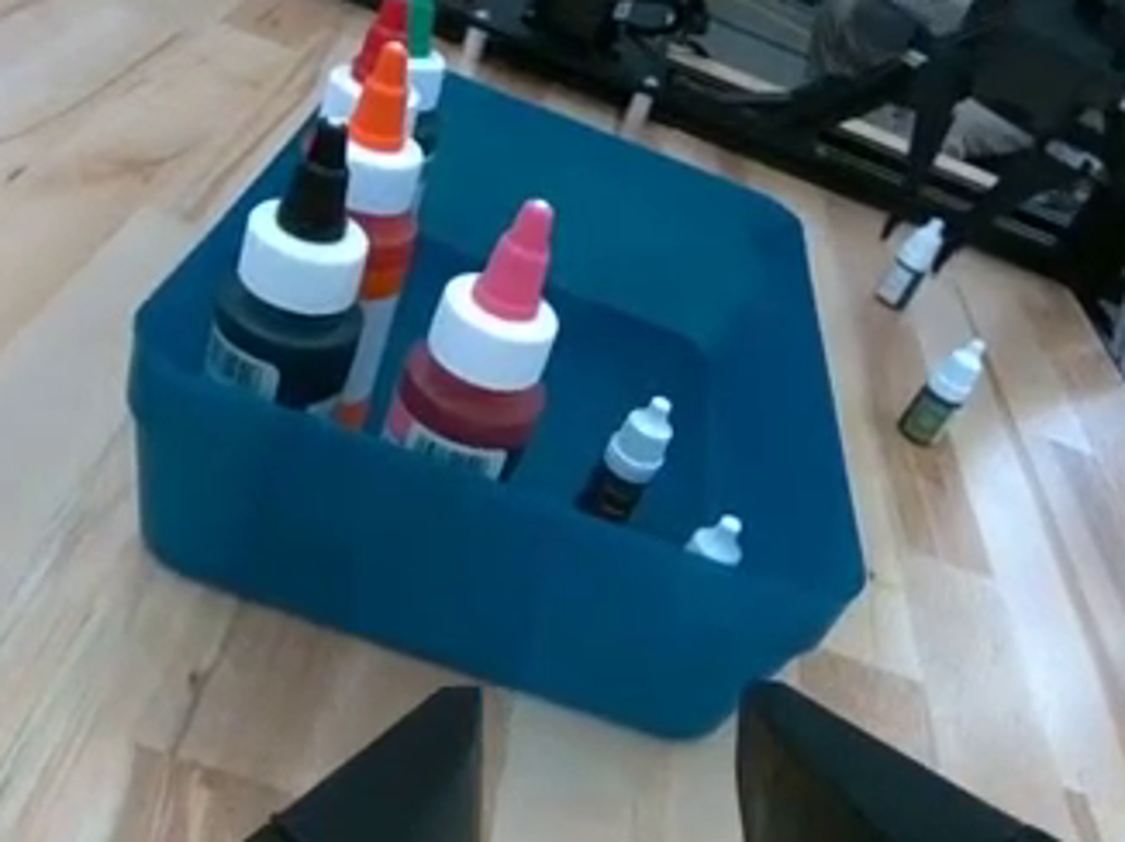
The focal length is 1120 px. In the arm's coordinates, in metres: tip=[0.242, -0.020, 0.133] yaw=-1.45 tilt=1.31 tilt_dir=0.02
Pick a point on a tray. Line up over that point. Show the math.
Tray: at (546, 571)
Spot straight below the gripper: below the image
Offset right in the image ~ 0.026 m
Offset up in the image ~ 0.141 m
Image right, in the arm's axes = (cos(yaw), sin(yaw)) = (cos(-1.45), sin(-1.45)) = (0.121, -0.993)
Image up, in the arm's axes = (-sin(yaw), cos(yaw)) = (0.993, 0.121)
Move = offset right * image right + offset up * image up = 0.026 * (0.121, -0.993) + 0.141 * (0.993, 0.121) = (0.143, -0.009) m
Goal = tip + move = (0.242, -0.020) + (0.143, -0.009) = (0.385, -0.029) m
Distance to move = sqrt(0.143**2 + (-0.009)**2) = 0.143 m
Lined up before moving (within 0.02 m)? 0.143 >= 0.02, so no
